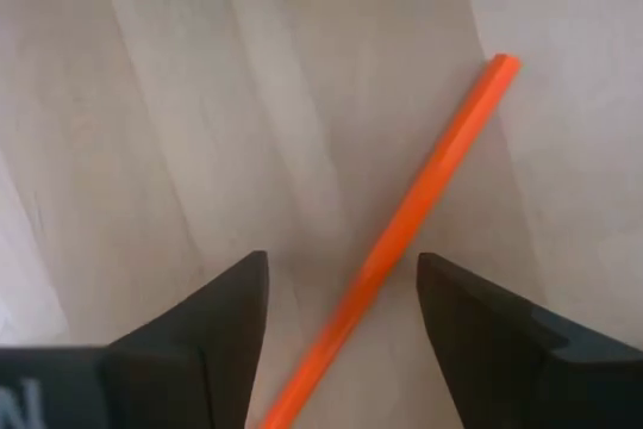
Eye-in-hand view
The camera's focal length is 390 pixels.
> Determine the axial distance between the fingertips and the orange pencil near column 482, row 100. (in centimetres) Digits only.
0.6
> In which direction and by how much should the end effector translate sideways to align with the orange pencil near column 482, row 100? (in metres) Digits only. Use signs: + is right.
+0.035
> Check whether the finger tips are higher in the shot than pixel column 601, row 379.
yes
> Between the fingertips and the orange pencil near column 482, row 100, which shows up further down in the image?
the fingertips
